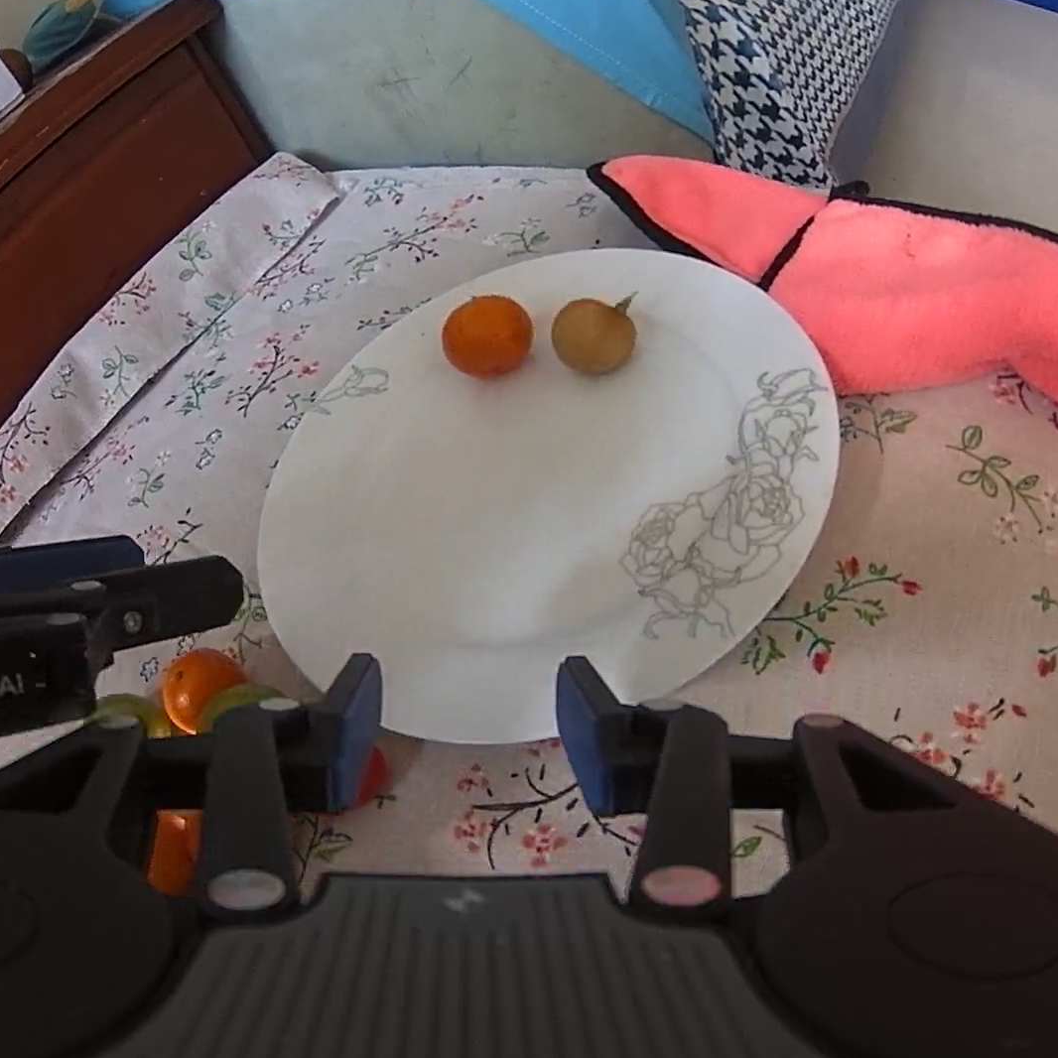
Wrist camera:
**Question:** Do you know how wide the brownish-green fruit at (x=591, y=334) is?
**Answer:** That'd be about 3.1 centimetres.

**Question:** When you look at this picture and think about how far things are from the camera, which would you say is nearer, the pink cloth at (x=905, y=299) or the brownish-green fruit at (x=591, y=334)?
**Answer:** Looks like the pink cloth.

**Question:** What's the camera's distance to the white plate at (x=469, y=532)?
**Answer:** 24.5 centimetres, roughly.

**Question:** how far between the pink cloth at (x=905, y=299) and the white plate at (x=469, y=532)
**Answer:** Roughly 16.4 centimetres.

